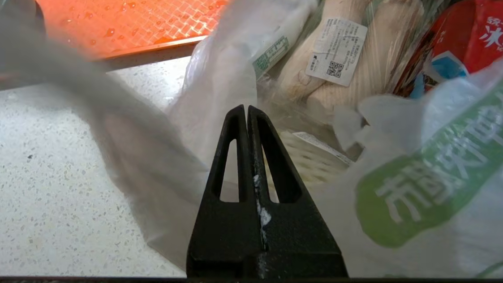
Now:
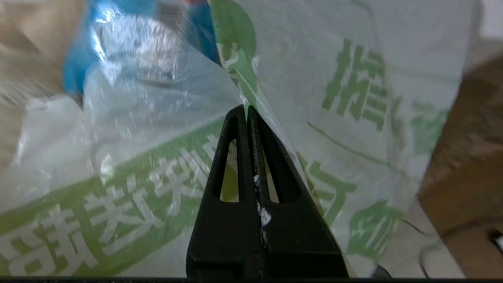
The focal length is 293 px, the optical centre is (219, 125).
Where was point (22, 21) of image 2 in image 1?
[319, 92]
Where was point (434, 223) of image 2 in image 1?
out of view
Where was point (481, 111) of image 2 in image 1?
out of view
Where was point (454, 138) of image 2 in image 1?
out of view
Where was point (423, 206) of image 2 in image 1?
out of view
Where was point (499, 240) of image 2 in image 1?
out of view
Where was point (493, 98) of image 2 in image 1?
out of view
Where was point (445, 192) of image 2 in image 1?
out of view
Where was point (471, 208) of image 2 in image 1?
out of view
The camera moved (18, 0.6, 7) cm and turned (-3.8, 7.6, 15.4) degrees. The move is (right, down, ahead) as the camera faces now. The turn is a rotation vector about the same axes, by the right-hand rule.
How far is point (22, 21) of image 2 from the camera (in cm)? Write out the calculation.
In image 1: (319, 92)
Lens distortion: small
Without the rotation = (319, 92) rotated by (3.8, -7.6, -15.4) degrees = (264, 54)
Parallax in x = 264 - 22 = 242 px
Pixels from centre = 264 - 219 = 45 px
Depth = (focal length * move right - pixels from centre * move ahead) / parallax = (293 * 18 - 45 * 7) / 242 = (5274 - 315) / 242 = 4959 / 242 = 20.5 cm
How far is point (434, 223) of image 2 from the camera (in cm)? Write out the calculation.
In image 1: out of view, so can't triangulate
Estimated depth ≈ 95.2 cm
